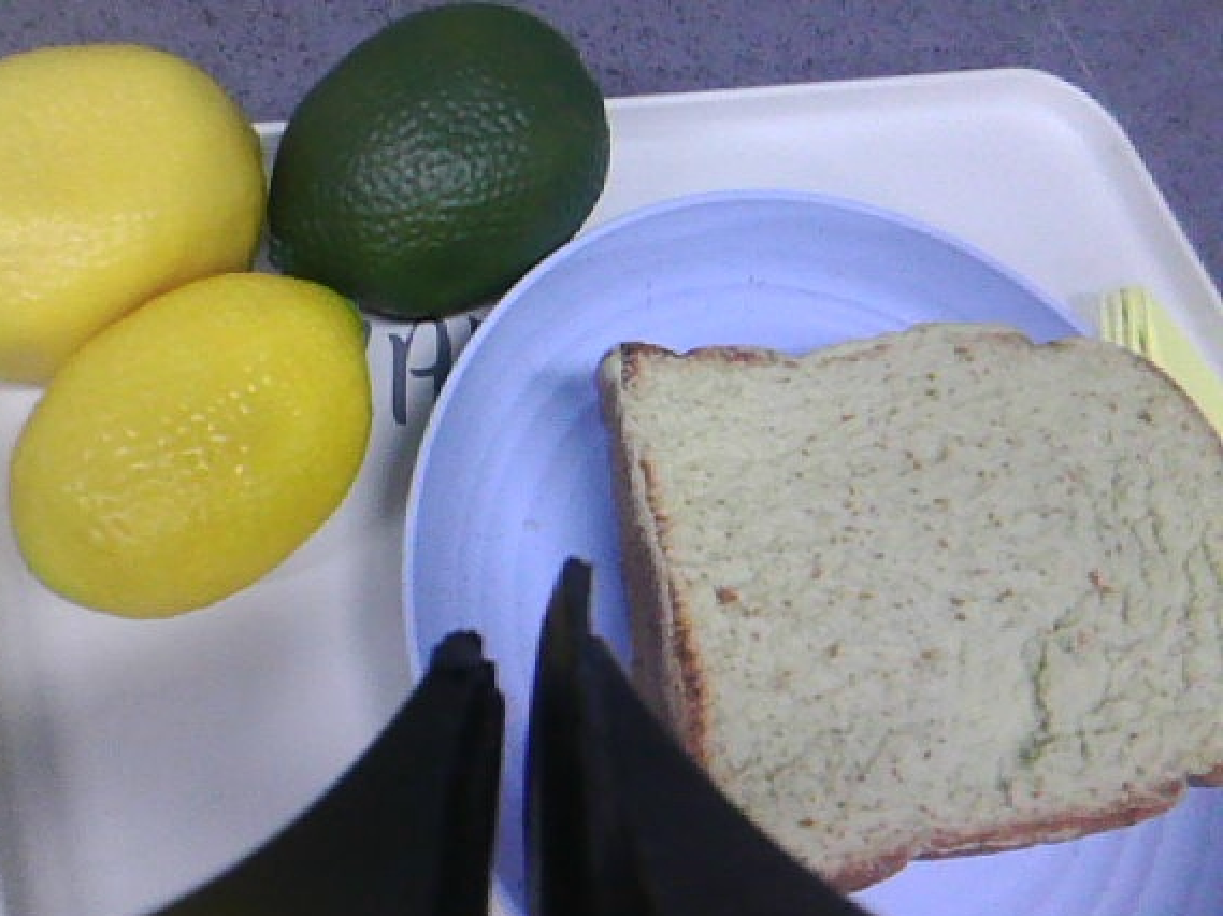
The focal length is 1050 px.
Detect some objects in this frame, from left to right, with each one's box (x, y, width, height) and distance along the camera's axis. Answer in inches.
1. yellow lemon: [11, 273, 361, 344], 7.7 in
2. green avocado: [269, 2, 341, 316], 9.0 in
3. blue plate: [404, 191, 673, 708], 9.9 in
4. bread slice: [598, 325, 625, 565], 8.7 in
5. yellow fork: [1098, 286, 125, 146], 13.7 in

